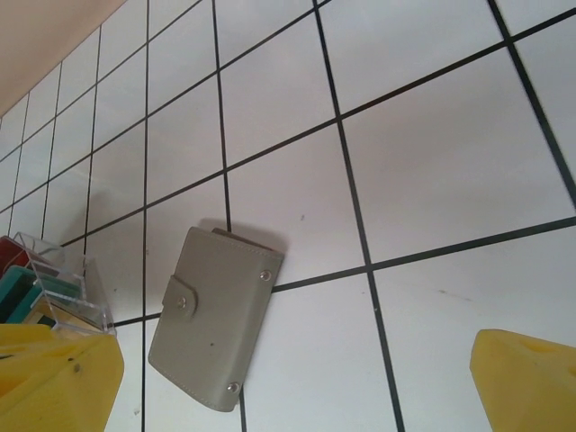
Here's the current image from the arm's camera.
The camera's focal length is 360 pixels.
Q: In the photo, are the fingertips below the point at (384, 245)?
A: Yes.
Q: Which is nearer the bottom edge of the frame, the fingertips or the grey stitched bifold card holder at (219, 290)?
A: The fingertips are nearer the bottom of the frame than the grey stitched bifold card holder at (219, 290).
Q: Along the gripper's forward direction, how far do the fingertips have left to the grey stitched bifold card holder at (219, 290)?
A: Looking down the gripper's axis, the fingertips are behind the grey stitched bifold card holder at (219, 290) by 119 mm.
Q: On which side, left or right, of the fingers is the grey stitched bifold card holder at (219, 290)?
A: With respect to the fingers, the grey stitched bifold card holder at (219, 290) is located on the left.
